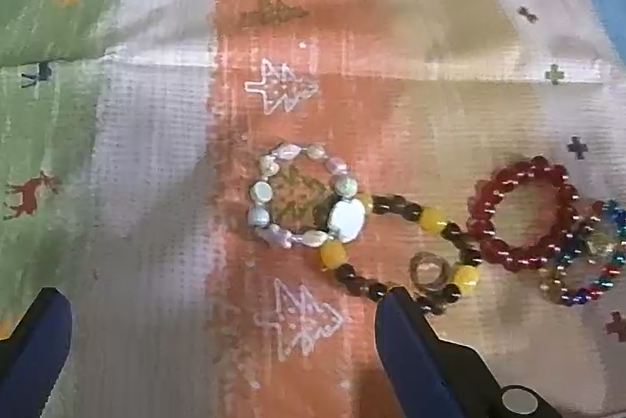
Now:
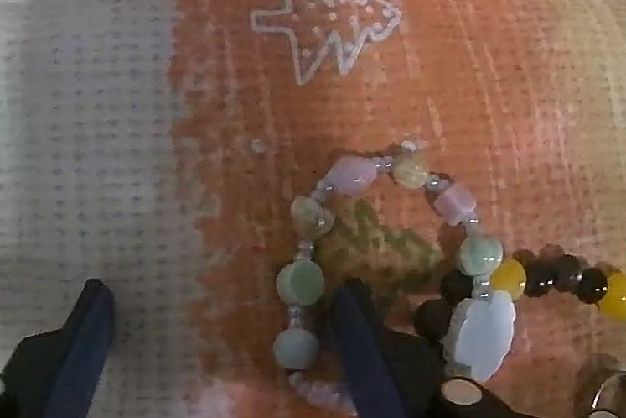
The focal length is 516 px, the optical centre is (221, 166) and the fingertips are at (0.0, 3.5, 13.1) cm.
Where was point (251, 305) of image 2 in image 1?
[237, 199]
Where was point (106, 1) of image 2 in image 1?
[177, 69]
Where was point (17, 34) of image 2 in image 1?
[132, 78]
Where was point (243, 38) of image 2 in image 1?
[241, 93]
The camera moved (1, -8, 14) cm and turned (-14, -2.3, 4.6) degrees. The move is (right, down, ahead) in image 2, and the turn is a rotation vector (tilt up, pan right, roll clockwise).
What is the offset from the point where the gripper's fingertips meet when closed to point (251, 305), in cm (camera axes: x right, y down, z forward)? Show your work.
In image 1: (237, 199)
Lens distortion: small
With the camera's turn undone = (237, 199) rotated by (14, 2.3, -4.6) degrees = (256, 70)
Shift in y = 70 - 305 = -235 px
Pixels from centre = 70 - 166 = -96 px
Depth = (focal length · move down - pixels from centre · move ahead) / shift = (516 · (-8) - (-96) · 14) / (-235) = (-4128 - (-1344)) / (-235) = -2784 / (-235) = 11.8 cm
Right of the camera = (x - centre x) · depth / focal length = (251 - 221) · 11.8 / 516 = 0.7 cm
Down from the camera = (y - centre y) · depth / focal length = (305 - 166) · 11.8 / 516 = 3.2 cm
Offset = (right, down, depth) - fingertips = (0.7, 3.2, 11.8) - (0.0, 3.5, 13.1) = (0.7, -0.3, -1.3) cm
Between the fingers? yes
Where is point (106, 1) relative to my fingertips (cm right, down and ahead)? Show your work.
In image 1: (177, 69)
Lens distortion: small
With the camera's turn undone = (177, 69) rotated by (14, 2.3, -4.6) degrees = (182, -67)
Shift in x = 182 - 106 = 76 px
Pixels from centre = 182 - 221 = -39 px
Depth = (focal length · move right - pixels from centre · move ahead) / shift = (516 · 1 - (-39) · 14) / 76 = (516 - (-546)) / 76 = 1062 / 76 = 14.0 cm
Right of the camera ≈ -3.3 cm
Down from the camera ≈ -4.7 cm
Offset = (right, down, depth) - fingertips = (-3.3, -4.7, 14.0) - (0.0, 3.5, 13.1) = (-3.3, -8.2, 0.9) cm
Between the fingers? no
